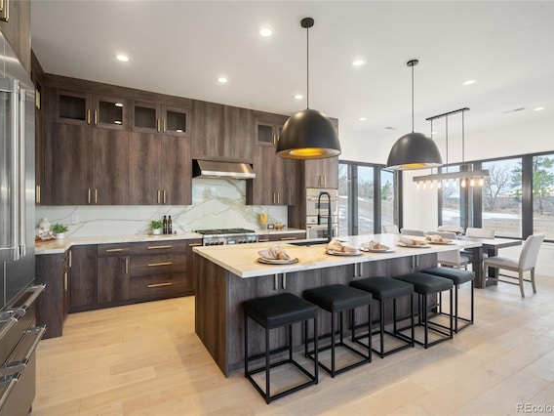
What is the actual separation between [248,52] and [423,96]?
2811 mm

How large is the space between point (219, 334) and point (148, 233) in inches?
102

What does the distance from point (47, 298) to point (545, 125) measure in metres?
8.24

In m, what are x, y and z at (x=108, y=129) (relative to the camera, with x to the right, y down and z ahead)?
(-2.33, -1.08, 3.90)

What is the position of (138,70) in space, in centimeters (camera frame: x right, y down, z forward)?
(-172, -169, 349)

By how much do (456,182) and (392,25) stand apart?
5.31 m

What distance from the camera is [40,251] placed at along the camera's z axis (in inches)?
108

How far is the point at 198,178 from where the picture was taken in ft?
15.8

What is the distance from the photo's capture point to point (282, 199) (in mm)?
5339

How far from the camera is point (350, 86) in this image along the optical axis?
405 cm

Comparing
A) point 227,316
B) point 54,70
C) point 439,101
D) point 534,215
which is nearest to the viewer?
point 227,316

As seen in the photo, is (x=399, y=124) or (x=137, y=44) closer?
(x=137, y=44)

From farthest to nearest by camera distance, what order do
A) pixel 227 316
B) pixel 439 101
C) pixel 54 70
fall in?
pixel 439 101 → pixel 54 70 → pixel 227 316

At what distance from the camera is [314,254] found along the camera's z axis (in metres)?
2.61

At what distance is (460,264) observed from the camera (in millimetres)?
4760

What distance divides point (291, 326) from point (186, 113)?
11.5ft

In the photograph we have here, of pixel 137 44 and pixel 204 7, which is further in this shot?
pixel 137 44

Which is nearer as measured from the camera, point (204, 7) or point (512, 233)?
point (204, 7)

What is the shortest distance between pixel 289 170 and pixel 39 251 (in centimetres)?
386

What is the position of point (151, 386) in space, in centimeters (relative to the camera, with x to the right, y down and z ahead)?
(-94, 133, 211)

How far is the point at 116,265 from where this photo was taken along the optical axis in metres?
3.67

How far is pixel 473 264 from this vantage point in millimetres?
4864

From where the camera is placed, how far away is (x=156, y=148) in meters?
4.20
